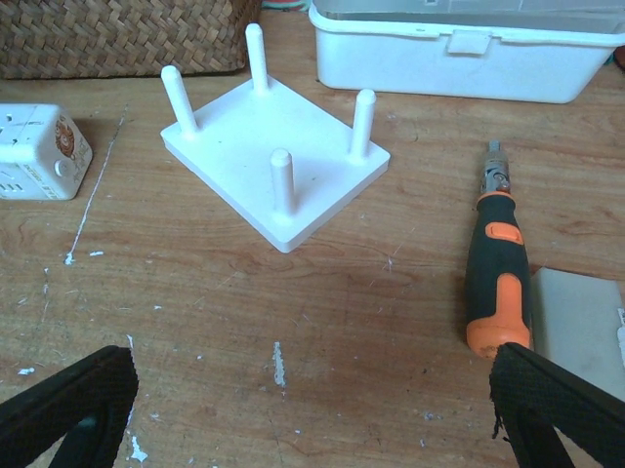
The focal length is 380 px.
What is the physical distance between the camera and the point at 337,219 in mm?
292

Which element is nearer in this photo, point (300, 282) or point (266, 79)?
point (300, 282)

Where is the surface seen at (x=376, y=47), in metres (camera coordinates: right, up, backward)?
(0.058, 0.160, -0.327)

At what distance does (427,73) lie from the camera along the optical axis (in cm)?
34.5

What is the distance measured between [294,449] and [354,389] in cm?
4.7

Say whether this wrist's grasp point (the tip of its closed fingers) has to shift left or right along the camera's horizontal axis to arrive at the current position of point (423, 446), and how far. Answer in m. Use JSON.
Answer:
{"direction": "right", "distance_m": 0.062}

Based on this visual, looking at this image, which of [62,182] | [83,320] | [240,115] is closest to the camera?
[83,320]

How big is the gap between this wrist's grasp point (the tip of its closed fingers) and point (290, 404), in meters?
0.14

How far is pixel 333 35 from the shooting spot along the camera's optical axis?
32.2cm

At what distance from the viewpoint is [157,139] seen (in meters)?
0.34

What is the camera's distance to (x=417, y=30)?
309mm

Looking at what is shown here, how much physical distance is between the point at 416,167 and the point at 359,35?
12.1 centimetres

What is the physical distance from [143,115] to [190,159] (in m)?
0.10

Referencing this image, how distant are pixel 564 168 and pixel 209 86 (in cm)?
33.7

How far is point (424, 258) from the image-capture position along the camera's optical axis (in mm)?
273

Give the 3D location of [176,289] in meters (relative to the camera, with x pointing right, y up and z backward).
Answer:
(-0.092, -0.039, -0.261)

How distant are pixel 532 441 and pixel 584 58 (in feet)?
1.17

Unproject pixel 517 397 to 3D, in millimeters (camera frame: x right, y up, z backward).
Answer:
(46, -37, -83)

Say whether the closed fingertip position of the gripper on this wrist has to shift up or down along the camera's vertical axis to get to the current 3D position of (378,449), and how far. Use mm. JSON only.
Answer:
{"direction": "down", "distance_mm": 87}

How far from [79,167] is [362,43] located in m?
0.26

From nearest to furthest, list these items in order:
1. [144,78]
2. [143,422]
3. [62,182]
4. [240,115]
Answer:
[143,422] → [62,182] → [240,115] → [144,78]

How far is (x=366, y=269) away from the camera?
0.27 metres

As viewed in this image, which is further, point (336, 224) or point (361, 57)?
point (361, 57)

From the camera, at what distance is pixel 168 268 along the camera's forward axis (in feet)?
0.88

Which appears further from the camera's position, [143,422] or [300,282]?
[300,282]

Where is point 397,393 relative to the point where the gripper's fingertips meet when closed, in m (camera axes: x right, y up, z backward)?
(0.052, -0.063, -0.128)

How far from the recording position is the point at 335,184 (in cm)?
29.2
